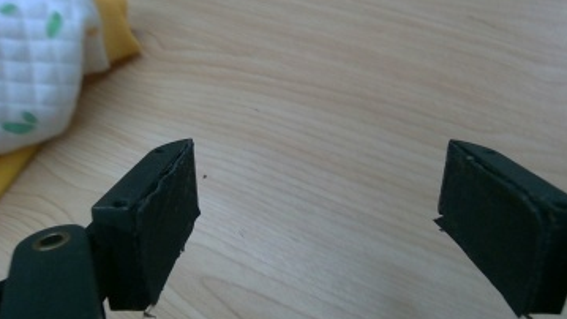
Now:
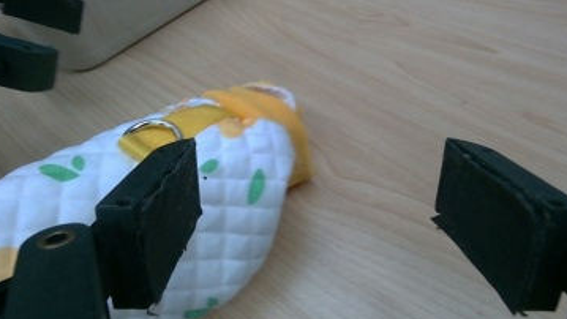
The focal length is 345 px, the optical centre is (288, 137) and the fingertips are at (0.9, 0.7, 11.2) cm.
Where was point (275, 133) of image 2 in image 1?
out of view
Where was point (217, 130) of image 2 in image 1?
out of view
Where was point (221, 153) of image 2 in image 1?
[19, 0]
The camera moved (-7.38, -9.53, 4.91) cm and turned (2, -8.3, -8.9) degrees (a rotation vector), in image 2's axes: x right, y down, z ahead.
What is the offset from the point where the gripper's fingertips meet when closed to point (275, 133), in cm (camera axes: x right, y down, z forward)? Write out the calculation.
Match in image 1: out of view, so can't triangulate
Depth by eye ≈ 16.0 cm
Right of the camera = (x - centre x) * depth / focal length = (275 - 288) * 16.0 / 345 = -0.6 cm
Down from the camera = (y - centre y) * depth / focal length = (133 - 137) * 16.0 / 345 = -0.2 cm
From the fingertips = (right, down, depth) - fingertips = (-0.6, -0.2, 16.0) - (0.9, 0.7, 11.2) = (-1.5, -0.9, 4.8) cm
Between the fingers? no
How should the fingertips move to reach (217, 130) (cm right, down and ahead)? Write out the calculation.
Match in image 1: out of view, so can't triangulate
Depth by eye ≈ 15.4 cm
Right of the camera = (x - centre x) * depth / focal length = (217 - 288) * 15.4 / 345 = -3.2 cm
Down from the camera = (y - centre y) * depth / focal length = (130 - 137) * 15.4 / 345 = -0.3 cm
From the fingertips = (right, down, depth) - fingertips = (-3.2, -0.3, 15.4) - (0.9, 0.7, 11.2) = (-4.1, -1.0, 4.2) cm
Between the fingers? no
